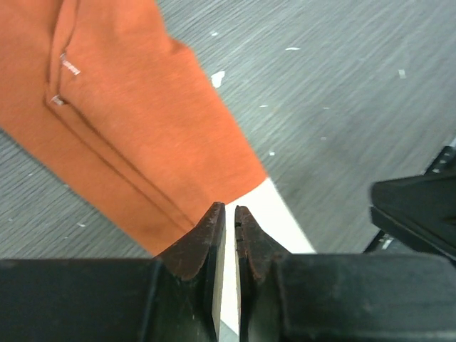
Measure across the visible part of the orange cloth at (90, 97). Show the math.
Actual size ≈ 9.7 cm
Edge pixels: (37, 158), (161, 19)
Size in the image = sqrt((161 - 37)^2 + (158 - 19)^2) = 186 px
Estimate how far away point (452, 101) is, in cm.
31.5
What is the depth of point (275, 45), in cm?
21.1
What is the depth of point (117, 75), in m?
0.154
